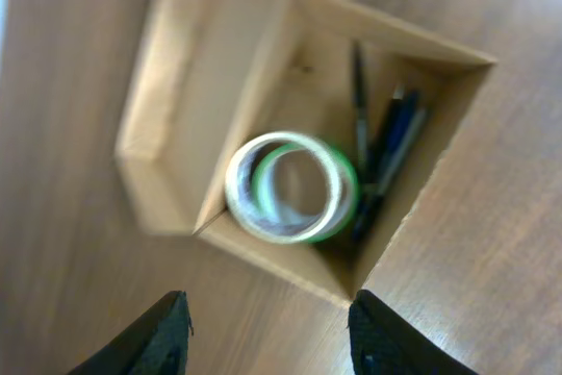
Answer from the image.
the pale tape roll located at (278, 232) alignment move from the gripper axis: Right by 0.2 cm, down by 8.5 cm.
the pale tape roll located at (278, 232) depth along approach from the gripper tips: 16.7 cm.
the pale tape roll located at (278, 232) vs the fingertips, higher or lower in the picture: Higher.
